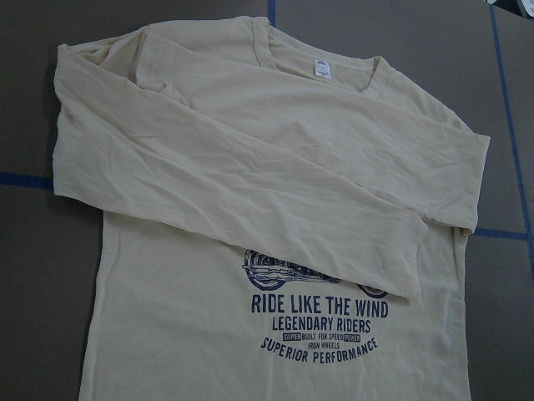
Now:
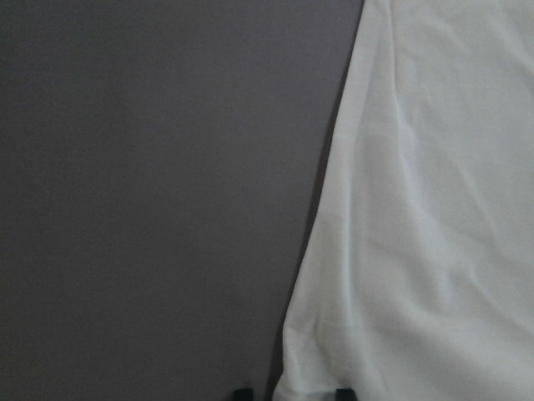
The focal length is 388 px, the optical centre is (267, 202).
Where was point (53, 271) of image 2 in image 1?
out of view
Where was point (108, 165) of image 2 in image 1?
out of view
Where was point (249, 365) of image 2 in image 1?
out of view
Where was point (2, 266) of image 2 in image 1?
out of view
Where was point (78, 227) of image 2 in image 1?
out of view
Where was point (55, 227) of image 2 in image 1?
out of view
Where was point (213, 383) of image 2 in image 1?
out of view
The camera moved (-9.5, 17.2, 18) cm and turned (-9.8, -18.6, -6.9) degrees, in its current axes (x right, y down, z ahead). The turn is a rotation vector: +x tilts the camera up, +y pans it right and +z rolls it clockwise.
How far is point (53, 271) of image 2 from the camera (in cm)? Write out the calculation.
Match in image 1: out of view, so can't triangulate
Depth ≈ 14.6 cm
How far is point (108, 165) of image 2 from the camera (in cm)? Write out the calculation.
Match in image 1: out of view, so can't triangulate
Depth ≈ 15.0 cm
